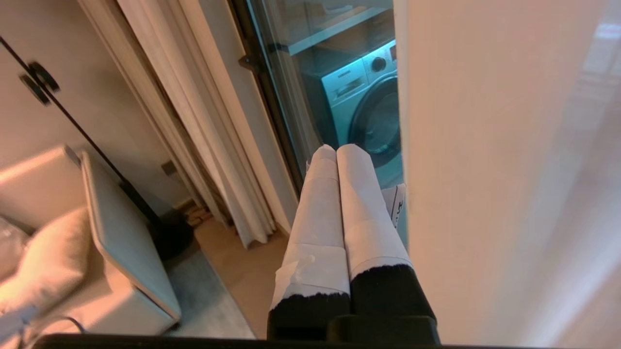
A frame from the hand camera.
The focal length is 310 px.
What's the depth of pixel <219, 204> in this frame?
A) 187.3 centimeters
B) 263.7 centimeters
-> A
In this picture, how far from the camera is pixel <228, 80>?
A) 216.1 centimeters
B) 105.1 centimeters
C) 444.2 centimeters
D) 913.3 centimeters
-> B
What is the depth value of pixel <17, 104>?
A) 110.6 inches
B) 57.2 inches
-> B
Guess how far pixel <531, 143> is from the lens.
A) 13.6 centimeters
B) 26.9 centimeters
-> B
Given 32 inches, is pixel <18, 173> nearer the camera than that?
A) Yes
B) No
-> B
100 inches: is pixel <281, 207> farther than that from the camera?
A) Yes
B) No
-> B
